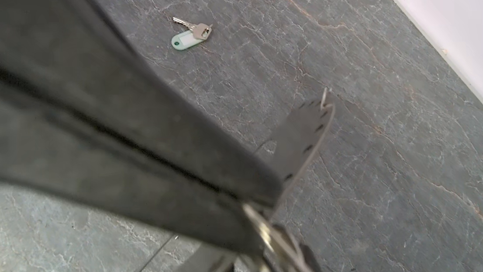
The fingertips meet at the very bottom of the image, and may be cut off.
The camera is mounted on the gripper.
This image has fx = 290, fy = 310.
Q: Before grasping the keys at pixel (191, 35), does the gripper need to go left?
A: yep
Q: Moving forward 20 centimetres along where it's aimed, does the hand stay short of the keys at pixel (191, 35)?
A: yep
